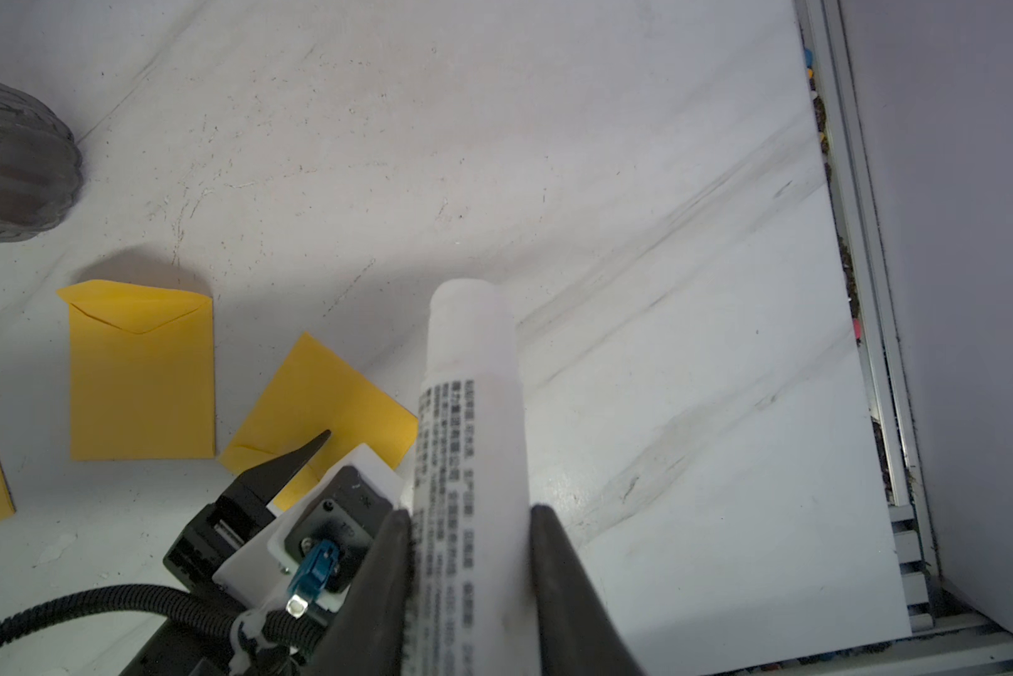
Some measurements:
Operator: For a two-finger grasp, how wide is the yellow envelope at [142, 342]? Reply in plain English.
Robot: The width across the yellow envelope at [142, 342] works out to 4.3 inches.
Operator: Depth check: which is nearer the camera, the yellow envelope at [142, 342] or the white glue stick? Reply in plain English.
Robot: For the yellow envelope at [142, 342] versus the white glue stick, closer to the camera is the white glue stick.
